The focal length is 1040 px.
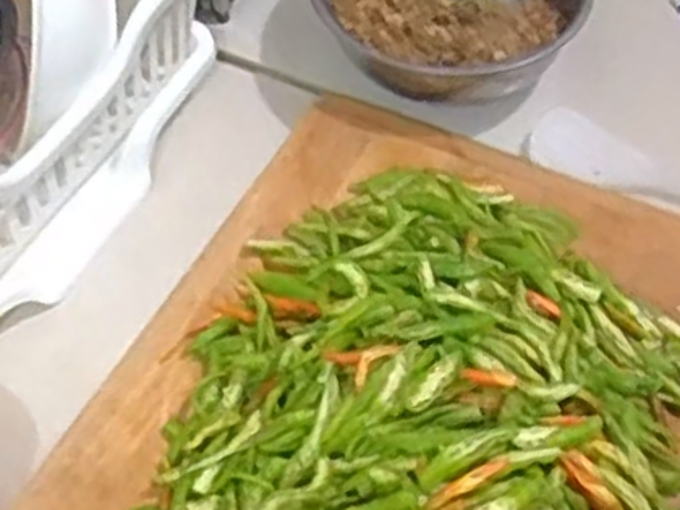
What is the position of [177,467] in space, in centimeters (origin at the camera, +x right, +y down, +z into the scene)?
(-10.1, 13.2, 67.6)

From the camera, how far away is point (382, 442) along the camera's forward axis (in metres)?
0.63

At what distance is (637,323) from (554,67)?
321 mm

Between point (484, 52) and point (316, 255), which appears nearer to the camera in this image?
point (316, 255)

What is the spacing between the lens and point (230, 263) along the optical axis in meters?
0.77

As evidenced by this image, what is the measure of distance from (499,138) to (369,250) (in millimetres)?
209

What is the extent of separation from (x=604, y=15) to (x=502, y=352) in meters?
0.44

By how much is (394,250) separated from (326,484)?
181 mm

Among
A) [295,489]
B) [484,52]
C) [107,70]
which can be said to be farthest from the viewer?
[484,52]

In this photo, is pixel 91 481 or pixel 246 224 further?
pixel 246 224

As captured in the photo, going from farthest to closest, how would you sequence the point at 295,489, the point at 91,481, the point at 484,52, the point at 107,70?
the point at 484,52
the point at 107,70
the point at 91,481
the point at 295,489

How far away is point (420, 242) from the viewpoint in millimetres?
734

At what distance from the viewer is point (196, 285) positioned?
30.25 inches

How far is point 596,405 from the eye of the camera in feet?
2.17

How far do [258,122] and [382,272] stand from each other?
0.889ft

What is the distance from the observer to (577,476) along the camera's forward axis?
633mm

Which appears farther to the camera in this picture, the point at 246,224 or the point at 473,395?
the point at 246,224

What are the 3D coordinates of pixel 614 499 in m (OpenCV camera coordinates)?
(0.167, 0.148, 0.630)

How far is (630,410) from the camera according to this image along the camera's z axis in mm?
662

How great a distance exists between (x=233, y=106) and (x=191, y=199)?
91mm

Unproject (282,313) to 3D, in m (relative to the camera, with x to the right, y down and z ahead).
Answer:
(-0.039, 0.039, 0.722)

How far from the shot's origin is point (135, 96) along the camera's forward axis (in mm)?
834

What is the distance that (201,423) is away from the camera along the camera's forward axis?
0.69 metres
